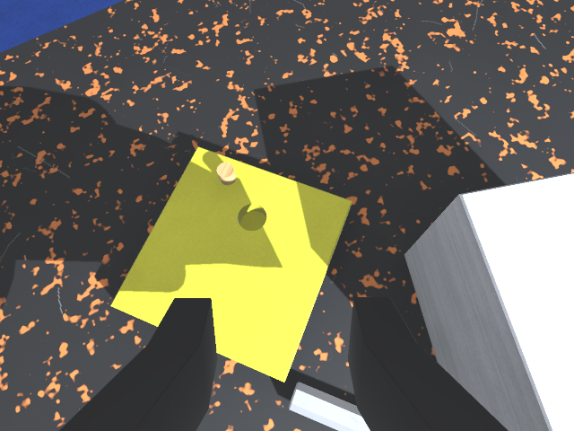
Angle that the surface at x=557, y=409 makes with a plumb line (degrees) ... 90°
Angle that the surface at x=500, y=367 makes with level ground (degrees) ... 90°
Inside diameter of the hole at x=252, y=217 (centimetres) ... 1.1 cm
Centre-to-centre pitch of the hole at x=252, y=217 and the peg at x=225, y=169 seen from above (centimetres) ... 1.9 cm
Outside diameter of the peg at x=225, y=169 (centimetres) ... 0.6 cm
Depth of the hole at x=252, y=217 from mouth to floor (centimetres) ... 0.7 cm
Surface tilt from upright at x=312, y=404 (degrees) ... 90°
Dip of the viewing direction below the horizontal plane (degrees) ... 69°
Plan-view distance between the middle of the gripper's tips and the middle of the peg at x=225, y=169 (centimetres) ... 6.5 cm
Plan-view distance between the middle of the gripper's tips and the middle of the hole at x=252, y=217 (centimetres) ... 4.6 cm
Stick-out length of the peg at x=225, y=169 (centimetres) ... 0.7 cm
